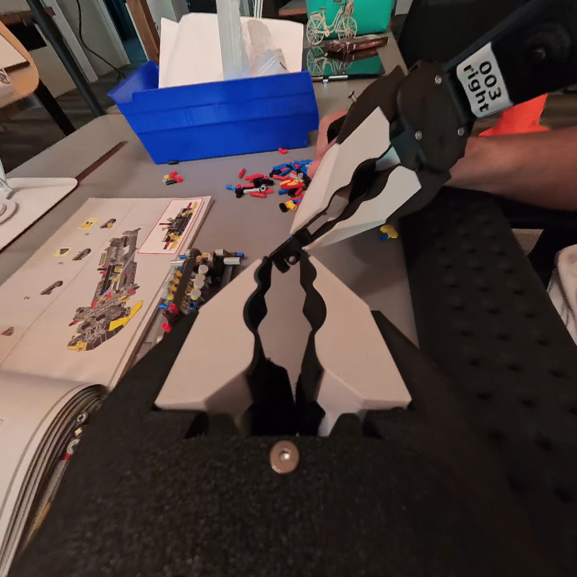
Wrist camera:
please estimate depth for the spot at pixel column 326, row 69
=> around 0.70m
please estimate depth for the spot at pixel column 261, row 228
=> around 0.29m
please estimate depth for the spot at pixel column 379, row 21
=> around 0.91m
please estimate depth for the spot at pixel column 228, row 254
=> around 0.26m
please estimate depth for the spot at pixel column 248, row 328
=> around 0.09m
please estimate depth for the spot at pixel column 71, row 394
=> around 0.16m
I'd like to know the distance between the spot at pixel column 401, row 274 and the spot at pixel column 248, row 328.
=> around 0.20m
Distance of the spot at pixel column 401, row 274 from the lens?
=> around 0.24m
